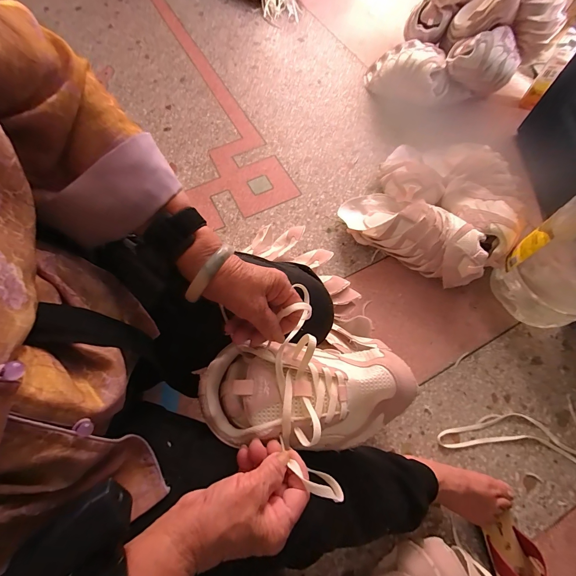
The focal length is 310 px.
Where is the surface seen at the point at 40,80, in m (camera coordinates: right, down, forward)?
(-0.179, -0.150, 0.224)

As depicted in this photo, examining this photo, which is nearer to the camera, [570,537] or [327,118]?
[570,537]

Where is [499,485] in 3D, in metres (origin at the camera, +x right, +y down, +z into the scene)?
(0.381, 0.354, 0.556)

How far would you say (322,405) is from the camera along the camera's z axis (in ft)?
1.06

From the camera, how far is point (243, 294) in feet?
0.94

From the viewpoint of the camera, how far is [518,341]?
73.1 centimetres

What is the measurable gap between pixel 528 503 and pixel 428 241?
1.817 ft

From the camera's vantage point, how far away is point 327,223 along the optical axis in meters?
0.87

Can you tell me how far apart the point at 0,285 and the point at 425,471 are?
2.027 ft

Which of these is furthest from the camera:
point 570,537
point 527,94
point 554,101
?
point 527,94

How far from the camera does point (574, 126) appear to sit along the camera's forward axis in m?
0.83

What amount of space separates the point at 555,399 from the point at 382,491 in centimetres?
51.8

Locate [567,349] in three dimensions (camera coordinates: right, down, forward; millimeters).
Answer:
(651, 143, 723)

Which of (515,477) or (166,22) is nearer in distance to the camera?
(515,477)

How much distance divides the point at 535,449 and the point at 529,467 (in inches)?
1.50

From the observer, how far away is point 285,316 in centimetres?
32.9

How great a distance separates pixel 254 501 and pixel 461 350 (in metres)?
0.65

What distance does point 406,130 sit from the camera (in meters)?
1.10

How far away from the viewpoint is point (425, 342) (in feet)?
2.39

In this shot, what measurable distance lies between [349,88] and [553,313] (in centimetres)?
95.9

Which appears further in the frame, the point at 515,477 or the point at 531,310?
the point at 531,310

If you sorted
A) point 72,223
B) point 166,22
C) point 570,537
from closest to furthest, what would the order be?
point 72,223 → point 570,537 → point 166,22

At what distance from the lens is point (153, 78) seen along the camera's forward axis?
3.746ft
